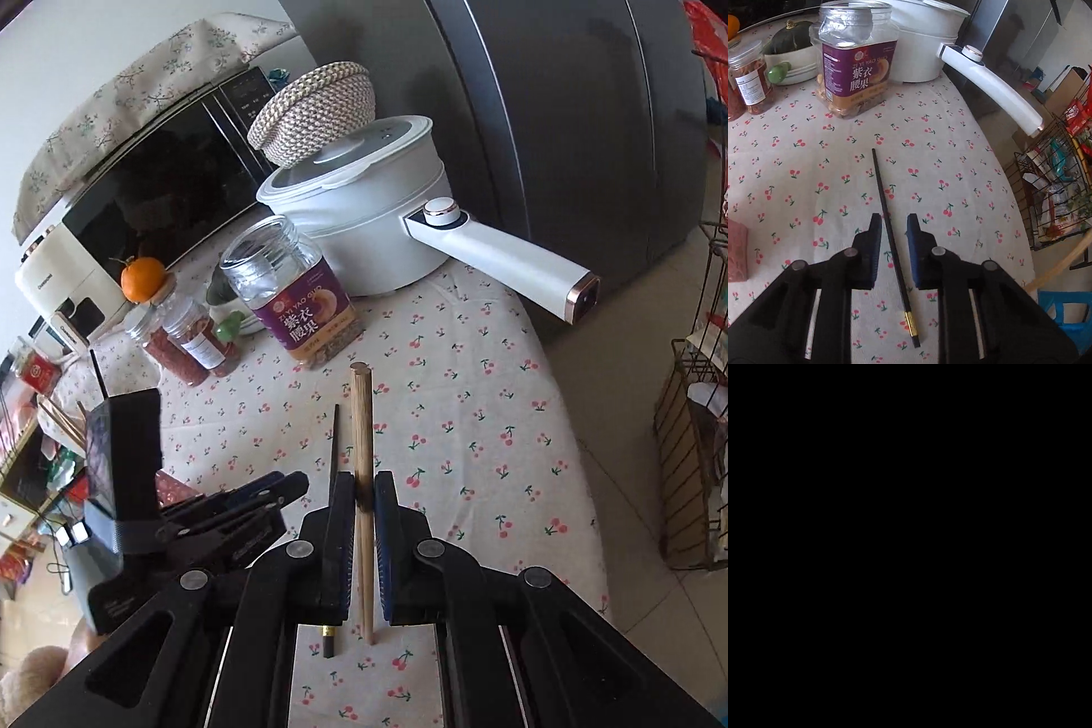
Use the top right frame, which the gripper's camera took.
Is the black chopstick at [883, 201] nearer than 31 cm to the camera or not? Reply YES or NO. YES
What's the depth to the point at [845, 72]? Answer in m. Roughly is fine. 0.16 m
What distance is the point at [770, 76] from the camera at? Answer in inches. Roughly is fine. 6 in
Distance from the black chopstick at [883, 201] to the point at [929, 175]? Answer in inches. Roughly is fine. 3 in
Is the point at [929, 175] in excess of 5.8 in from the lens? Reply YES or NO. YES
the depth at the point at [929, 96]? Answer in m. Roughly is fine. 0.30 m
